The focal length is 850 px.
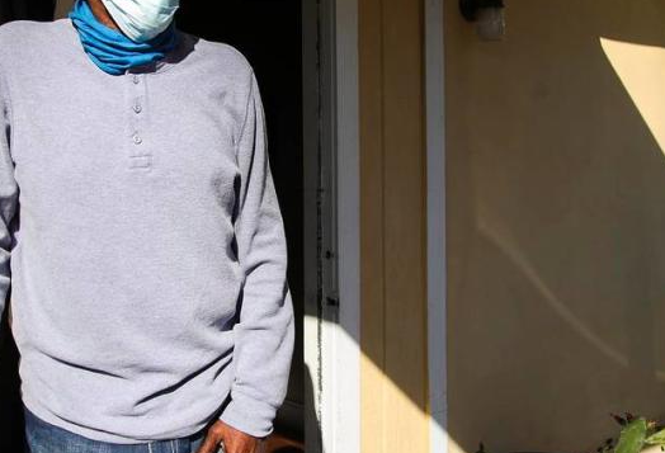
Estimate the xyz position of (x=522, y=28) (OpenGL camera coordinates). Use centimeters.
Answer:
(91, 95, -408)

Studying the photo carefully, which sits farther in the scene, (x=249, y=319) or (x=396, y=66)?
(x=396, y=66)

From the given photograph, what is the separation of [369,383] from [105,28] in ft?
6.88

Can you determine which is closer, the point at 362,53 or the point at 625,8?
the point at 362,53

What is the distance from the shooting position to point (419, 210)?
3.56 meters

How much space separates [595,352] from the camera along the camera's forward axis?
4.58 metres

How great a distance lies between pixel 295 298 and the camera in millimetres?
4684

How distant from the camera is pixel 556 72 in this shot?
4.27 metres

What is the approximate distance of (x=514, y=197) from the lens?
159 inches

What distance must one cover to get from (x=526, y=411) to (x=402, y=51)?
72.1 inches

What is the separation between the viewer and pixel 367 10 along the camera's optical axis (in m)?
3.34

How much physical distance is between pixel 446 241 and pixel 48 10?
6.81ft

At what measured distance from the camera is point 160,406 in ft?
5.18

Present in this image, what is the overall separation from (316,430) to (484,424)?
95cm

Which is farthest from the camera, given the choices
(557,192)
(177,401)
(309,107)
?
(557,192)

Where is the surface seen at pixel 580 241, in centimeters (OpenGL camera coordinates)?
(128, -8, -447)

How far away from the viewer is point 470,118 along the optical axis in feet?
12.5

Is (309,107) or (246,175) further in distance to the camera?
(309,107)

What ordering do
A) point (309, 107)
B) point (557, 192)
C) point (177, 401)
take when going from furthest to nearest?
point (557, 192) → point (309, 107) → point (177, 401)

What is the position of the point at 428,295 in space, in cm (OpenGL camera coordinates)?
(40, -28, -359)

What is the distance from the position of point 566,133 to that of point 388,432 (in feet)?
6.03

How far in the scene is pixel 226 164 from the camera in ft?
5.46

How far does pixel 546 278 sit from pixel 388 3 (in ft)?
5.39
